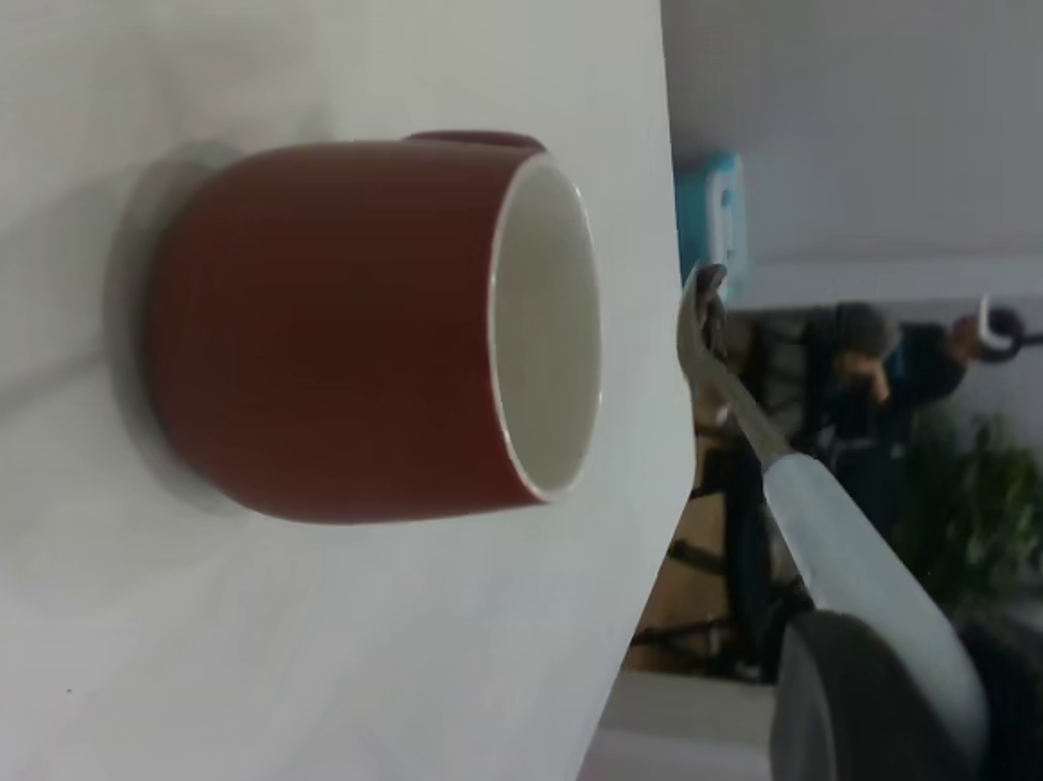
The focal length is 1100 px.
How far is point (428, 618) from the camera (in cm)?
39.3
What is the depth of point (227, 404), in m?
0.24
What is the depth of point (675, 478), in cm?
78.2
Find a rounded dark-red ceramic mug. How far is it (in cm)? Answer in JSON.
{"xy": [359, 333], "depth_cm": 22.2}
